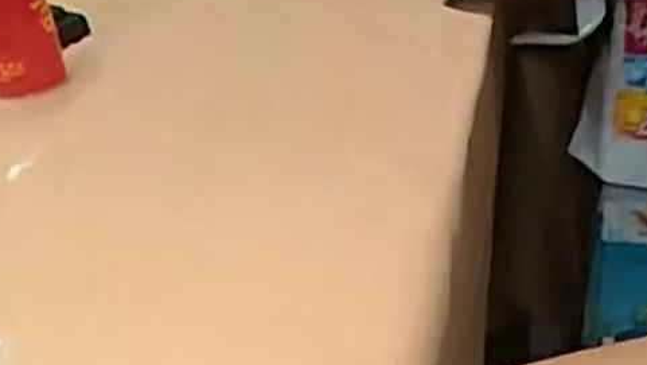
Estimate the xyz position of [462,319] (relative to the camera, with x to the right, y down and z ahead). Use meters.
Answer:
(0.111, 0.110, 0.794)

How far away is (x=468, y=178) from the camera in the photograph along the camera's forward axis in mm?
718

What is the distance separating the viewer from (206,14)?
887 mm

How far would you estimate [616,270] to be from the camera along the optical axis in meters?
0.953

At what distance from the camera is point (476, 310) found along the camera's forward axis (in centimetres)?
79.8

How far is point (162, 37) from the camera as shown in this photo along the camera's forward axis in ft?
2.959

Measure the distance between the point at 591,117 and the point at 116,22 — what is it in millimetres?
446

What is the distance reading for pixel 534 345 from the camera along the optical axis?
3.678ft

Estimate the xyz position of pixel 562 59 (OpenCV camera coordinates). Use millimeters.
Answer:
(212, -109, 883)

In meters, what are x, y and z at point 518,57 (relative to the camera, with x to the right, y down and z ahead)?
(0.173, -0.111, 0.881)

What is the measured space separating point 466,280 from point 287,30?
28.3cm

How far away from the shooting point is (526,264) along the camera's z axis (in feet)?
3.522

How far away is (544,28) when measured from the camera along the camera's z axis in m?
0.847

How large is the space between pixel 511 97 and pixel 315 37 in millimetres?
193

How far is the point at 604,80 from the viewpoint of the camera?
2.894 ft
